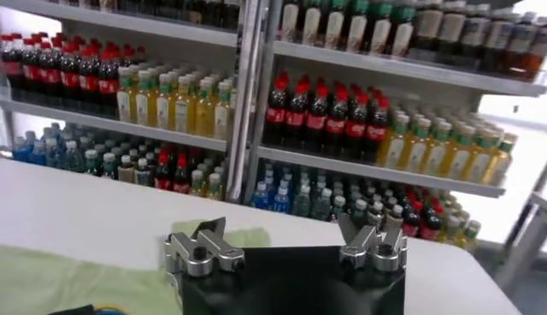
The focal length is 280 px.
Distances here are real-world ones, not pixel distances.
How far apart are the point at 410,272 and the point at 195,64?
3.919 ft

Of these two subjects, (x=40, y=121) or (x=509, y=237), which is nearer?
(x=509, y=237)

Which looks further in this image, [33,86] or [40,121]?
[40,121]

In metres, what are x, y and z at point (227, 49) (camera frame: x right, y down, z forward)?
(-0.212, -0.499, 1.239)

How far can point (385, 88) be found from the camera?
1.241 m

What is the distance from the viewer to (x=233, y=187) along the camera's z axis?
3.123ft

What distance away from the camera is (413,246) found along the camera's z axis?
18.59 inches

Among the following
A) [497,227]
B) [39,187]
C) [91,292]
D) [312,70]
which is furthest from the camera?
[497,227]

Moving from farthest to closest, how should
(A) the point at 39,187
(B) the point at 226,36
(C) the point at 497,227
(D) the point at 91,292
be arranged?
(C) the point at 497,227
(B) the point at 226,36
(A) the point at 39,187
(D) the point at 91,292

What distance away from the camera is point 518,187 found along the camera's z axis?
1.503m

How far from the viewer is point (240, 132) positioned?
88.1cm

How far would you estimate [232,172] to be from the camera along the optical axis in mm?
929

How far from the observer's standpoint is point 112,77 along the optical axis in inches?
39.31

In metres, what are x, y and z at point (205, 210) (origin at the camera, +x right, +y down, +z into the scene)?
(-0.116, 0.078, 0.467)

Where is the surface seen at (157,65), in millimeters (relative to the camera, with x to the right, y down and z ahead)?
(-495, -406, 1176)

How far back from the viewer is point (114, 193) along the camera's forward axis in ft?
1.540

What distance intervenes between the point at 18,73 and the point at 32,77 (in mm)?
61

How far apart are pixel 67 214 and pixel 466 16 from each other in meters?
1.135

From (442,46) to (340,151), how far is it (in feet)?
1.538

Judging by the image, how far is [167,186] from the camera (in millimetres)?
1094

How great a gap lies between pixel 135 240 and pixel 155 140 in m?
1.010

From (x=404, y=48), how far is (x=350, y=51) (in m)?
0.173

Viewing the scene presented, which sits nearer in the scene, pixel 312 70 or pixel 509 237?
pixel 509 237
